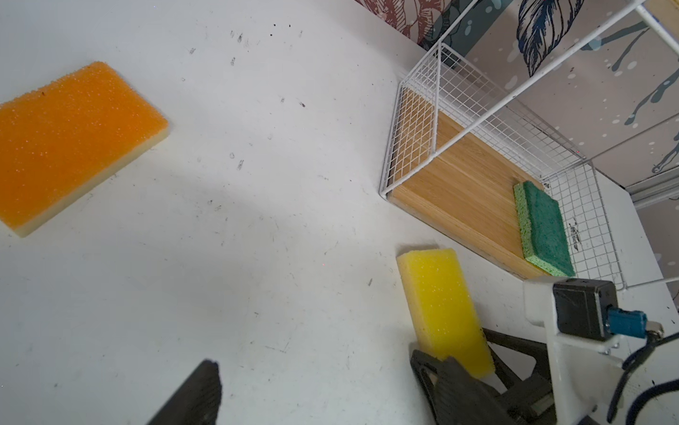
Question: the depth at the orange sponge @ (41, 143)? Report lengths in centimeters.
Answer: 20

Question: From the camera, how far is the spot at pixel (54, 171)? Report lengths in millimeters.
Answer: 195

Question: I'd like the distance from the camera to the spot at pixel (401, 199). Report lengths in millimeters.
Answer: 351

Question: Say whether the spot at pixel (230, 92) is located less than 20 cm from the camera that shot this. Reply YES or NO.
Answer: NO

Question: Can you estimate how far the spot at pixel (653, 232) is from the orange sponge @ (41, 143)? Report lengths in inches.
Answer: 42

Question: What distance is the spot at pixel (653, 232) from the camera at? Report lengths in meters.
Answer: 0.76

